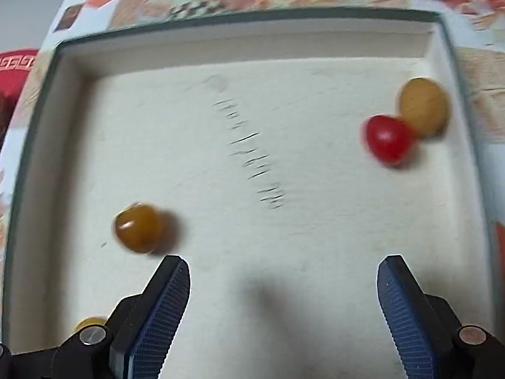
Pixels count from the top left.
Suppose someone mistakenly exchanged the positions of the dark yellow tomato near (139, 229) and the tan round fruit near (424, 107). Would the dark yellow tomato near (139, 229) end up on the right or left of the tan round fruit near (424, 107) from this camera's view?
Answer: right
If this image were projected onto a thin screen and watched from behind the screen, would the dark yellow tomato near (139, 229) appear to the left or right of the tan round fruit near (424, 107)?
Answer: right
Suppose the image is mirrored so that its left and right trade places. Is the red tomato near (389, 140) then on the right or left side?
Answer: left
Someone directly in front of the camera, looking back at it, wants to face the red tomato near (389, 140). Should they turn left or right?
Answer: left
